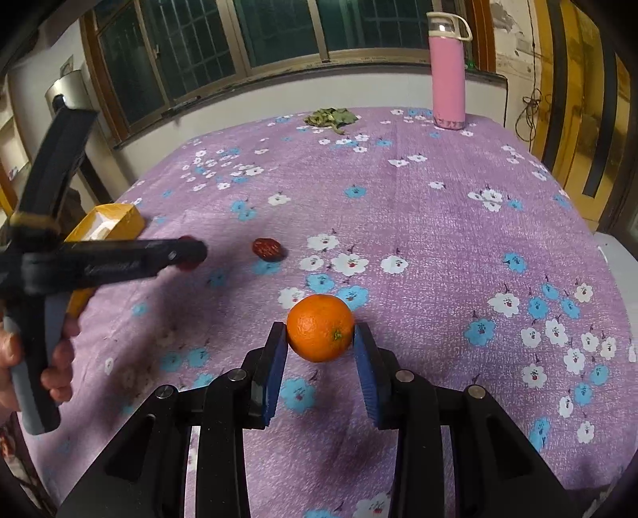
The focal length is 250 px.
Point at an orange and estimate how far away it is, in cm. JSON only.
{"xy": [319, 324], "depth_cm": 10.9}
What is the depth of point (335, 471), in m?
0.10
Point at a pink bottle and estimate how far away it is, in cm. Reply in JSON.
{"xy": [442, 85], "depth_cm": 30.8}
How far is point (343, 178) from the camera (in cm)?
28.1
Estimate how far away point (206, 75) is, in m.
1.13
